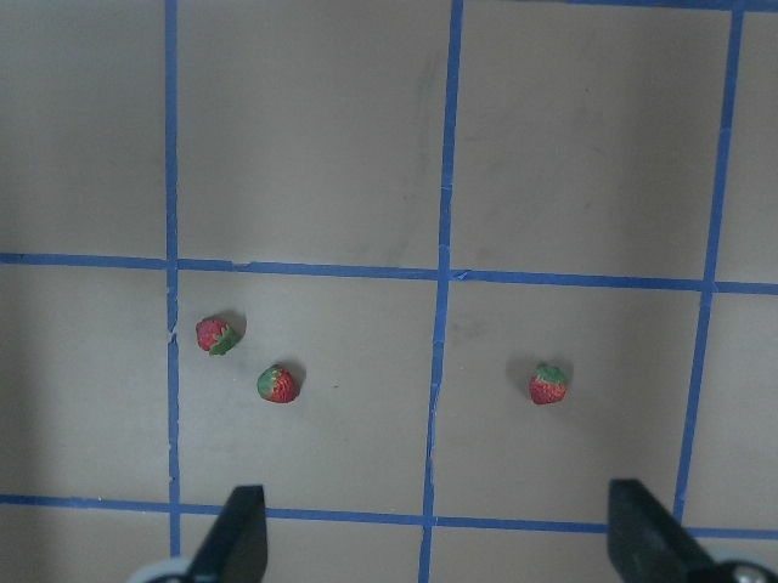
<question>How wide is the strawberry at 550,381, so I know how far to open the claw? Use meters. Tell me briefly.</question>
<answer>It measures about 0.031 m.</answer>
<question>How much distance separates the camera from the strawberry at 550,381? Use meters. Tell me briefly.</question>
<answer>The depth is 0.492 m.</answer>
